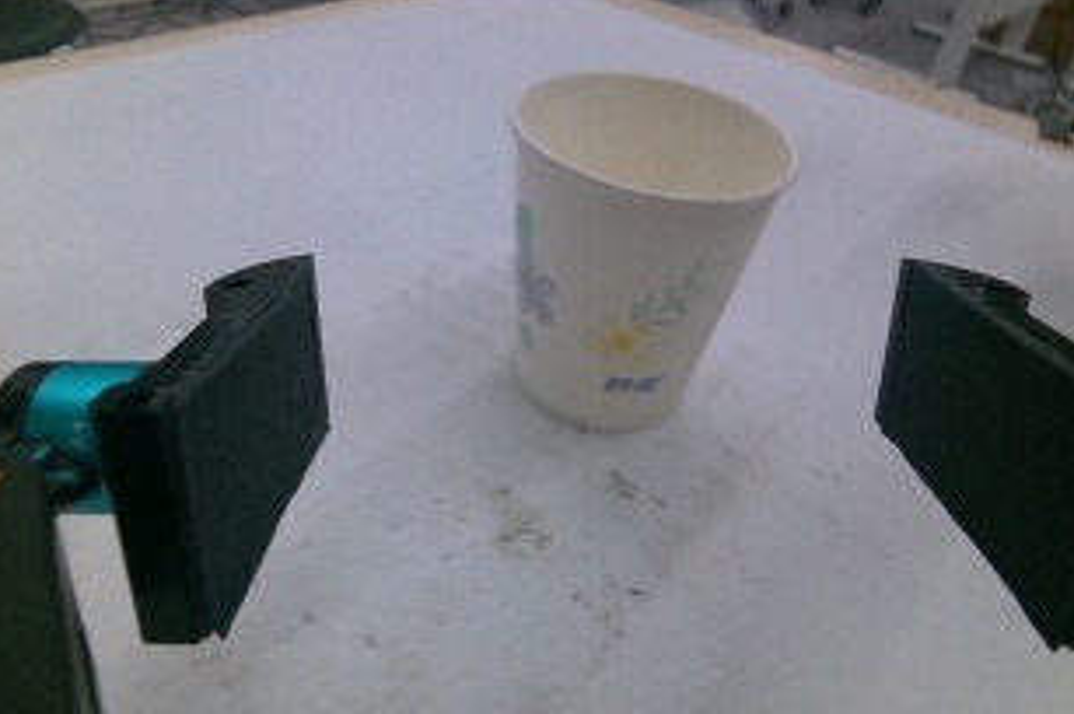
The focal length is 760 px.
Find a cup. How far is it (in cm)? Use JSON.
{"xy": [652, 250], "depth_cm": 17.0}
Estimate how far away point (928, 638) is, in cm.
17.4
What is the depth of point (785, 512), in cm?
19.9
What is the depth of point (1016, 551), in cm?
7.5
